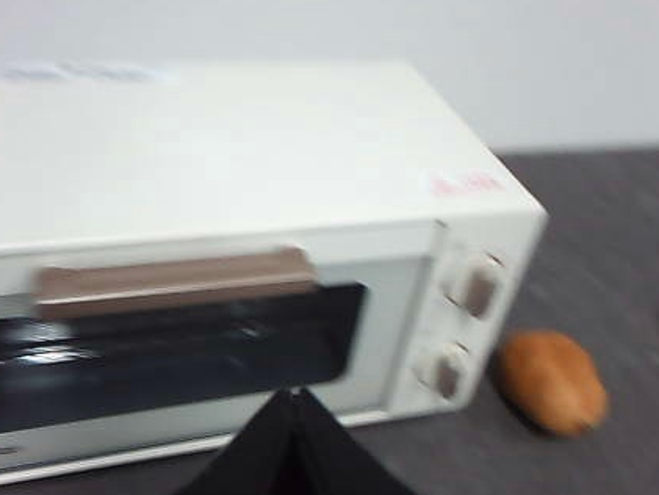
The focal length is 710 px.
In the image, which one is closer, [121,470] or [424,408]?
[121,470]

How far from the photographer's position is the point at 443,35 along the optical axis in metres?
0.80

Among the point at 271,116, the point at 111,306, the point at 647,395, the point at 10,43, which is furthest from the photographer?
the point at 10,43

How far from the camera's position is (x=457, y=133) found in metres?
0.47

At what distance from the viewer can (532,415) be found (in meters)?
0.54

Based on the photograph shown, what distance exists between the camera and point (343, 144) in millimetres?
444

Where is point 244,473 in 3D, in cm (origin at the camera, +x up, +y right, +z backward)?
(-3.1, -1.1, -9.5)

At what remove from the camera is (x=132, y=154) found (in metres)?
0.40

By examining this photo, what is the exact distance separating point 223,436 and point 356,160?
19.8 cm

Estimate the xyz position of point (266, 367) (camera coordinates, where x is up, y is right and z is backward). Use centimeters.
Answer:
(-7.4, -3.8, -43.2)

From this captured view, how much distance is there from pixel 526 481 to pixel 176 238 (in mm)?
320

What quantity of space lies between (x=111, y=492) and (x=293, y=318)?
0.578 feet

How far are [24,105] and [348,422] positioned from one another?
11.65 inches

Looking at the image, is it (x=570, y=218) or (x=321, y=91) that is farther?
(x=570, y=218)

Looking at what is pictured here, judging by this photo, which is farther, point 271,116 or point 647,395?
point 647,395

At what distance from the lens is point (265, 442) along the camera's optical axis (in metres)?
0.10

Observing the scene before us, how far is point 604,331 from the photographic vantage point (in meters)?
0.66

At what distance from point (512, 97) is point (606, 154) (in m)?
0.17

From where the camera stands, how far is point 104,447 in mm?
434

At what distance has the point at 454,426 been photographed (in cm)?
54.3

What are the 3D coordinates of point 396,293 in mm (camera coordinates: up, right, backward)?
(-28, 40, -423)

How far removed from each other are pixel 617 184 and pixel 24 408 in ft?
2.43

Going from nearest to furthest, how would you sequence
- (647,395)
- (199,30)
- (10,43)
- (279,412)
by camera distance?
(279,412), (647,395), (10,43), (199,30)
